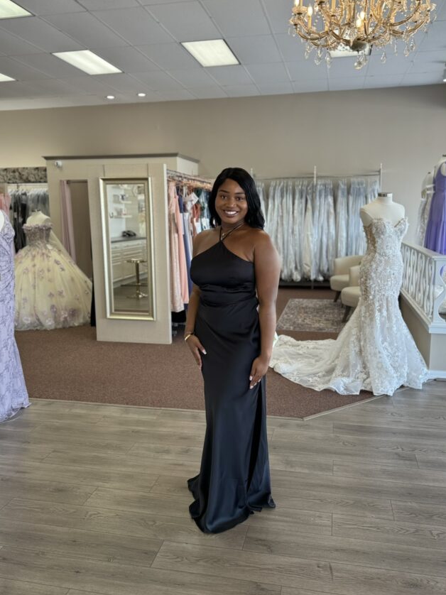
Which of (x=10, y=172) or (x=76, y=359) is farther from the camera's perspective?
(x=10, y=172)

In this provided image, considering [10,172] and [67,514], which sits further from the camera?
[10,172]

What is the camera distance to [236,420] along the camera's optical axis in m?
2.10

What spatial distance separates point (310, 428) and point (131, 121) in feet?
23.6

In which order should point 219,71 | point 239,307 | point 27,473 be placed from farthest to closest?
point 219,71 → point 27,473 → point 239,307

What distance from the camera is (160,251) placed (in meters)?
5.12

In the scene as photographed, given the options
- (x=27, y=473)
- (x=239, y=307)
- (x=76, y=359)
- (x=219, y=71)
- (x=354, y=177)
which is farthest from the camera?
(x=354, y=177)

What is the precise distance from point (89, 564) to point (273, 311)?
1.29m

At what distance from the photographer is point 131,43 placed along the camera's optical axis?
213 inches

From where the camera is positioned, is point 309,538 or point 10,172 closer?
point 309,538

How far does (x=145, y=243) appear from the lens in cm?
513

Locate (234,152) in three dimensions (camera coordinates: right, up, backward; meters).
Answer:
(0.21, 2.60, -8.50)

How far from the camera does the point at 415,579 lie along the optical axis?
1.84 meters

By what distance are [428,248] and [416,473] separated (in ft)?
13.0

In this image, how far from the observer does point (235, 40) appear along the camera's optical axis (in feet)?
17.6

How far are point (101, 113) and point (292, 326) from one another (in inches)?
221

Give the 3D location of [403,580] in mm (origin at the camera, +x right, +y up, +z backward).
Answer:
(693, -1088, -1832)

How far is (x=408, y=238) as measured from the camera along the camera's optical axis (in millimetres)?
8254

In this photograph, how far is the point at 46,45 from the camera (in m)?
5.45

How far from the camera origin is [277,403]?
3576 mm

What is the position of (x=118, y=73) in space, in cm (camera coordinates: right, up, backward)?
(-145, 311, -661)

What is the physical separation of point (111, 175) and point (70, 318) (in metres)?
2.11

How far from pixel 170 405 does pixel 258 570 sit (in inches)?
71.2
